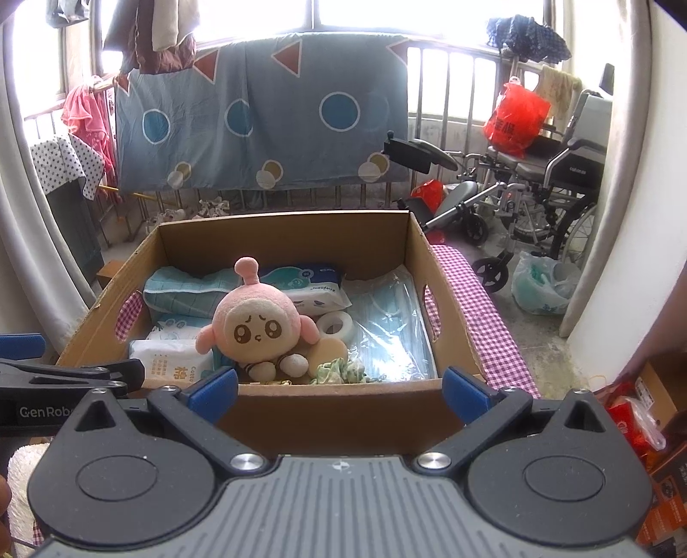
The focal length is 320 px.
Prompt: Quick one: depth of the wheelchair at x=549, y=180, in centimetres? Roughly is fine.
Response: about 86 cm

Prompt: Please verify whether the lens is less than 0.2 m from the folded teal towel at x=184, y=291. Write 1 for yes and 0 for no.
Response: 0

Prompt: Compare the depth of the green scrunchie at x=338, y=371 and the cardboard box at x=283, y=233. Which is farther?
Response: the cardboard box

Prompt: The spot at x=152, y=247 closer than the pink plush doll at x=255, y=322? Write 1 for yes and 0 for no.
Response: 0

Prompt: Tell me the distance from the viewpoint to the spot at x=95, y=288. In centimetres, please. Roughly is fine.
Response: about 119 cm

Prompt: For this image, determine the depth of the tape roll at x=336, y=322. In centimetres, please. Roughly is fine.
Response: about 38 cm

